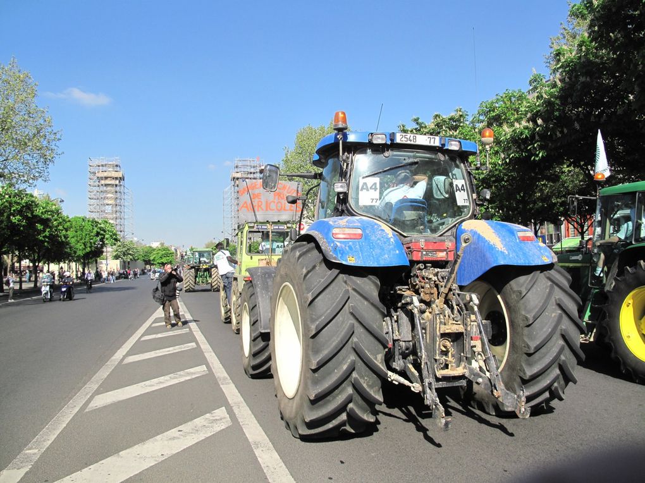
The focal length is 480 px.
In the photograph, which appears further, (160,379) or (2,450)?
(160,379)

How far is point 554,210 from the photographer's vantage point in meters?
19.7

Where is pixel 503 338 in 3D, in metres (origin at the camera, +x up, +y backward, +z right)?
(-0.84, -4.20, 1.57)

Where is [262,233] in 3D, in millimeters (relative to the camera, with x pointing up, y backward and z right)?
(208, -12719, -1569)

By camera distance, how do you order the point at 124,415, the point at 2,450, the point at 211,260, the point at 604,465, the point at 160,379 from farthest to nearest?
the point at 211,260 → the point at 160,379 → the point at 124,415 → the point at 2,450 → the point at 604,465

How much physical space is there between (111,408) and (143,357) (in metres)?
2.98

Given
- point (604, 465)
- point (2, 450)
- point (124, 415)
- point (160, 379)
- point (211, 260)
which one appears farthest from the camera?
point (211, 260)

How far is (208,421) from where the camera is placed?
4.69 m

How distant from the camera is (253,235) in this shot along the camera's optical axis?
41.8 ft

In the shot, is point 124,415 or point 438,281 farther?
point 124,415

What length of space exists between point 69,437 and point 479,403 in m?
3.79

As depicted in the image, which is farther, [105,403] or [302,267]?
[105,403]

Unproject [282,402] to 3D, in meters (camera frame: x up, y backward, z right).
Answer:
(-1.40, -4.22, -0.34)

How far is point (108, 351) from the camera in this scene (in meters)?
8.91

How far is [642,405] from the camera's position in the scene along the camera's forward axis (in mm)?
4879

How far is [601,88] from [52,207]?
36052 millimetres

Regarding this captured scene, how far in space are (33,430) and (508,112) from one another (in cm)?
1400

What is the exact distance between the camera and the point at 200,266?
28828 mm

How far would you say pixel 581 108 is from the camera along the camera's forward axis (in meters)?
11.2

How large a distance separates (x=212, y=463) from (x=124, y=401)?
7.71ft

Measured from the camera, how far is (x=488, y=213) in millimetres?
6000

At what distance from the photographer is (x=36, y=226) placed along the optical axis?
1150 inches

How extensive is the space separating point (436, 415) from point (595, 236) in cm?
523
